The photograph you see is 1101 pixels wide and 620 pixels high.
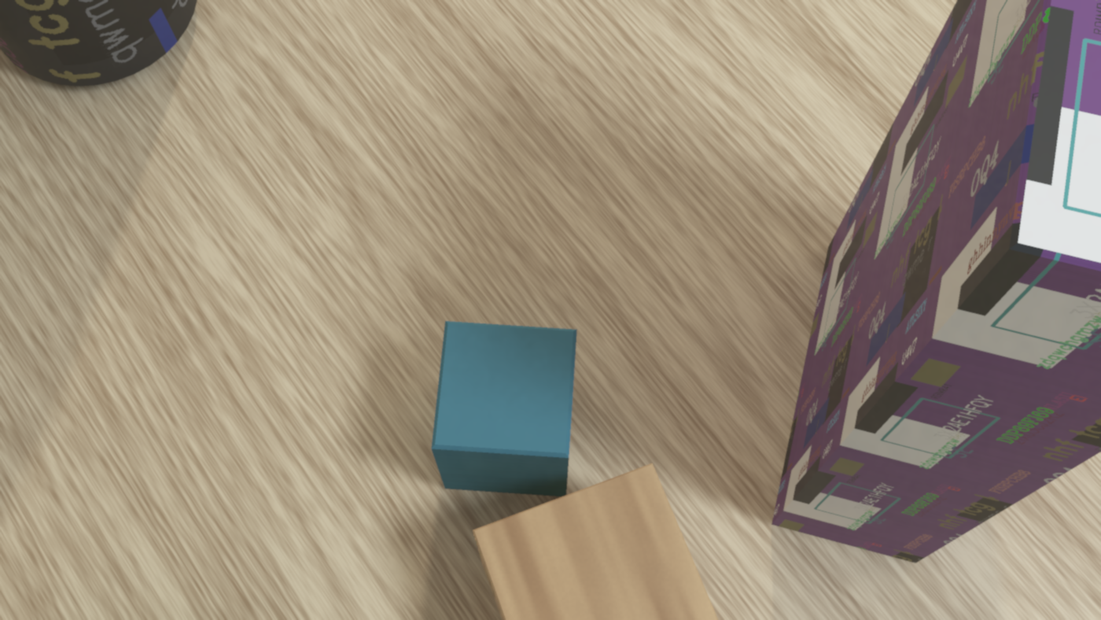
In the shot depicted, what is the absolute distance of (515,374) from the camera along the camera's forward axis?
11.57 inches

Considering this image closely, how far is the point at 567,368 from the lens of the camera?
0.29 meters

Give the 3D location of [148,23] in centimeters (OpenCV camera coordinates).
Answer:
(-12.3, -8.7, 35.9)

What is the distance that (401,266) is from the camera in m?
0.35

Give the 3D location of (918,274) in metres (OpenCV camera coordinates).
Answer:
(0.066, -0.006, 0.212)

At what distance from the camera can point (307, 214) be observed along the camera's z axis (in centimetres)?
35.9

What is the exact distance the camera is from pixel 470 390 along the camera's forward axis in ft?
0.96

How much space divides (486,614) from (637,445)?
0.06 metres

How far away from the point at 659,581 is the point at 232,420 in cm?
13.5

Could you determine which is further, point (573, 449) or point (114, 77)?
point (114, 77)

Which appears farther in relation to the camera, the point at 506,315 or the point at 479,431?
the point at 506,315

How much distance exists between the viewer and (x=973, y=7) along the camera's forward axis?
0.22 meters

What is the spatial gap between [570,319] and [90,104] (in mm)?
169

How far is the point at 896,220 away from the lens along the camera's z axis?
0.817 feet

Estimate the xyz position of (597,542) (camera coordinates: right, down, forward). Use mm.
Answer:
(11, 55, 276)

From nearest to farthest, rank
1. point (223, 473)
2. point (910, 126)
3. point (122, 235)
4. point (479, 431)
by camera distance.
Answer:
point (910, 126)
point (479, 431)
point (223, 473)
point (122, 235)

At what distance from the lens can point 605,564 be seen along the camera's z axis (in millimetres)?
274

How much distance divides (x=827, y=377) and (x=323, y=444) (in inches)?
5.55

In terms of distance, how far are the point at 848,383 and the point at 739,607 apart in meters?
0.09

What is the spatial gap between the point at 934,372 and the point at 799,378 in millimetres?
140

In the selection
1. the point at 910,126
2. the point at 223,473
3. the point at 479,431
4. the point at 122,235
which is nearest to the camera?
the point at 910,126

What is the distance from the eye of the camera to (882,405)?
22.1cm
